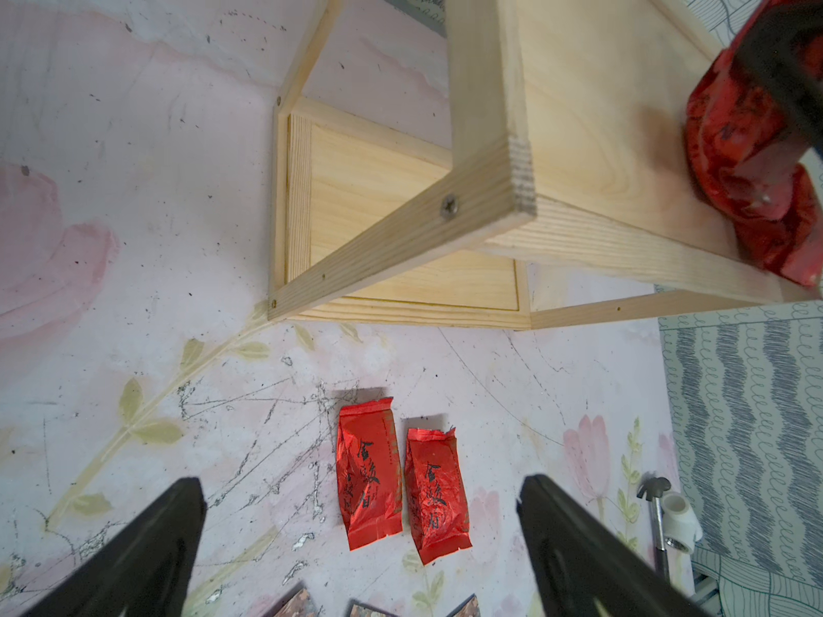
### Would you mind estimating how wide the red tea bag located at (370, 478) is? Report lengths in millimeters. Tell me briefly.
Probably around 53 millimetres.

